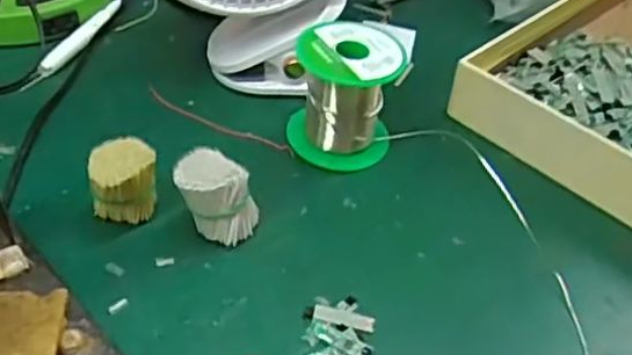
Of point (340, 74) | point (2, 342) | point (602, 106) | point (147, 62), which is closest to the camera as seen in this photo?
point (2, 342)

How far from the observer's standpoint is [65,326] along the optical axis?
0.352 meters

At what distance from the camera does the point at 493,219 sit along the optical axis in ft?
1.373

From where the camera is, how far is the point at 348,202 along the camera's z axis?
44.7 cm

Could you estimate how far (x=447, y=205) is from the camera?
1.419 feet

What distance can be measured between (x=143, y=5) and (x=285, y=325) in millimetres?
340

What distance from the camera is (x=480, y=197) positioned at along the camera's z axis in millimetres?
426

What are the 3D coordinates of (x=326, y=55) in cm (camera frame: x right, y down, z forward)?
(0.6, -7.4, 43.5)

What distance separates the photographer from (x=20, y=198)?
437 millimetres

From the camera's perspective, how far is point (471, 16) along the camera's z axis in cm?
61.0

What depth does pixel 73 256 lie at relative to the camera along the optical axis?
1.325 ft

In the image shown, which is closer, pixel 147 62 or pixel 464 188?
pixel 464 188

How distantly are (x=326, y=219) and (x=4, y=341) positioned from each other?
18.9cm

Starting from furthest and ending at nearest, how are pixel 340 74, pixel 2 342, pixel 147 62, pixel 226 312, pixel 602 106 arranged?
pixel 147 62 → pixel 602 106 → pixel 340 74 → pixel 226 312 → pixel 2 342

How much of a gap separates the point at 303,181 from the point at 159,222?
94 millimetres

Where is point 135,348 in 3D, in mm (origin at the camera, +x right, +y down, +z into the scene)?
(-92, 87, 366)

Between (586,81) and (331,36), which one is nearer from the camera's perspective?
(331,36)

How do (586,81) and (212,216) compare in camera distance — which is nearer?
(212,216)

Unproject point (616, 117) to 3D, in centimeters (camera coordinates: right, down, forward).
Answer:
(19.9, -4.0, 47.9)

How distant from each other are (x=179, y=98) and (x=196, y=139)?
0.052 m

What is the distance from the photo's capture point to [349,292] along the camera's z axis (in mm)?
396

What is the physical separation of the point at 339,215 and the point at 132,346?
145 millimetres

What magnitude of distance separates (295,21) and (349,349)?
0.251 m
